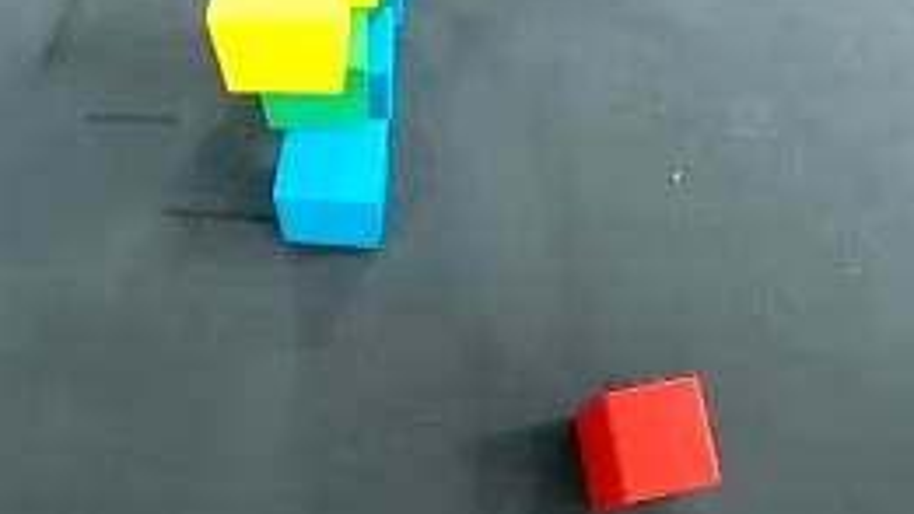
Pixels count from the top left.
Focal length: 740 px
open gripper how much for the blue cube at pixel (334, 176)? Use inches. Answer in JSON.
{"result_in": 1.3}
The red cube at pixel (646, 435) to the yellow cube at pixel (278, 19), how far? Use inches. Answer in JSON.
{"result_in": 5.5}
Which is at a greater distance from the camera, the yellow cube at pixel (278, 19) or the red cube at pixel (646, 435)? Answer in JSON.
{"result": "red cube"}
